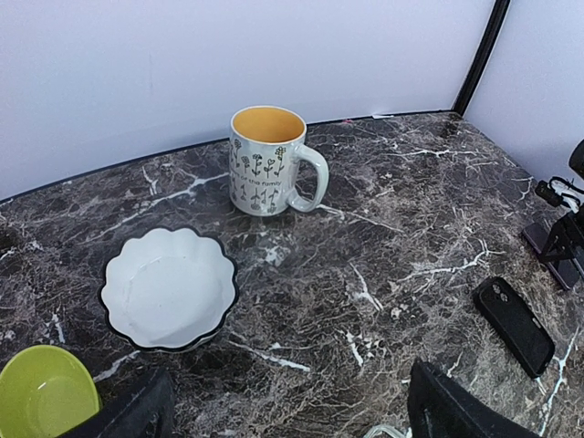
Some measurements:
Prompt: If this photo were flipped left to right, would the flowered mug appear to the left or right of the phone?
Response: right

Prompt: If the image were flipped so that up becomes down, which side of the flowered mug would the phone be on, right or left?
Response: right

Prompt: Would cropping away the right half of this picture keep the small white dish at [169, 294] in view?
Response: yes

